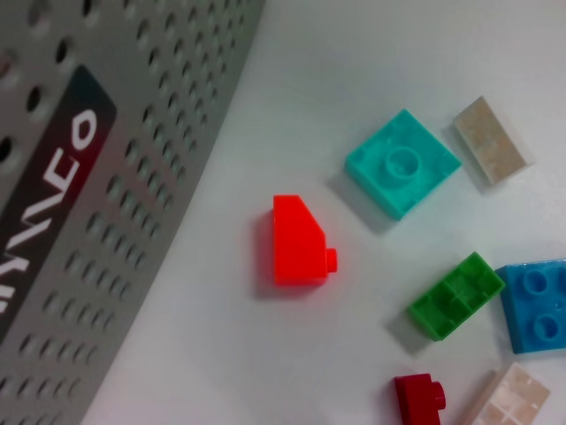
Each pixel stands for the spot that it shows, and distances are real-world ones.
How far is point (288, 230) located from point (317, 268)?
17 mm

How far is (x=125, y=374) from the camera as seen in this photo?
0.194m

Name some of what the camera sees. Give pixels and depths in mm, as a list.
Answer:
- dark red block (417,399): 179 mm

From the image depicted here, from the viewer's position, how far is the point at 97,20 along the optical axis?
10.1cm

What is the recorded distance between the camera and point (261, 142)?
21.8 cm

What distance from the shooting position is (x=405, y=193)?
0.675ft

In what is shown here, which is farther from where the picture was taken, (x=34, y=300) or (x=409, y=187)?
(x=409, y=187)

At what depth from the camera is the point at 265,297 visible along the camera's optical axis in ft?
0.661

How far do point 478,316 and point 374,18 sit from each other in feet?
0.429

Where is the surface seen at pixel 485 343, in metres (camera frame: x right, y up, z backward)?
(0.075, -0.046, -0.197)

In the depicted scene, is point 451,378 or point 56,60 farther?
point 451,378

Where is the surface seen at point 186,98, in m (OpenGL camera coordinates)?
(-0.027, 0.034, -0.159)

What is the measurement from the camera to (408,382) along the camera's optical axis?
18.1cm

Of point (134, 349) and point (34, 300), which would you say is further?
point (134, 349)

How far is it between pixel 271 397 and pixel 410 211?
8.8cm

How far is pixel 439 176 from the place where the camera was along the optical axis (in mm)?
207

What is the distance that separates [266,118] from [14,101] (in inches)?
5.56

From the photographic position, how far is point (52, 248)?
115 mm
